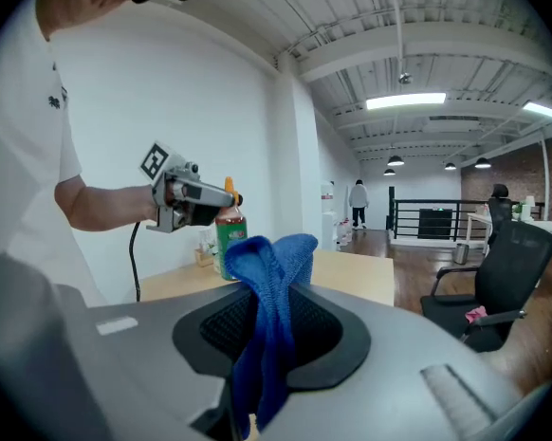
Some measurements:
<question>How far would I have to move to get from the surface at (322, 158) to the surface at (151, 268) in a straight line?
1: 471 centimetres
2: 801 centimetres
3: 276 centimetres
4: 162 centimetres</question>
<answer>3</answer>
<question>Tell me the distance from the viewpoint to the surface at (320, 248).
1: 540 centimetres
2: 310 centimetres
3: 178 centimetres
4: 102 centimetres</question>
<answer>3</answer>
<question>depth from camera for the surface at (387, 125)
1: 280 centimetres
2: 137 centimetres
3: 1163 centimetres
4: 571 centimetres</question>
<answer>1</answer>
